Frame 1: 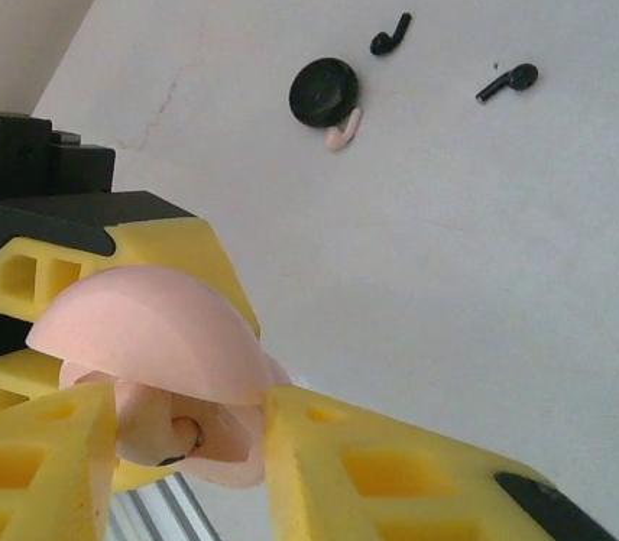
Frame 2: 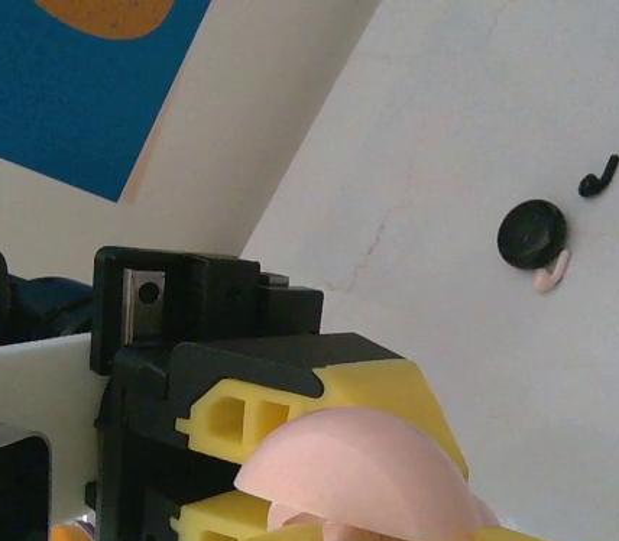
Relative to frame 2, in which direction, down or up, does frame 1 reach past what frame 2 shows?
down
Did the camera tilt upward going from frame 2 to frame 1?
no
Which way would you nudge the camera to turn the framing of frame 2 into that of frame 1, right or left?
right
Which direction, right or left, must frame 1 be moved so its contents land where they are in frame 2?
right
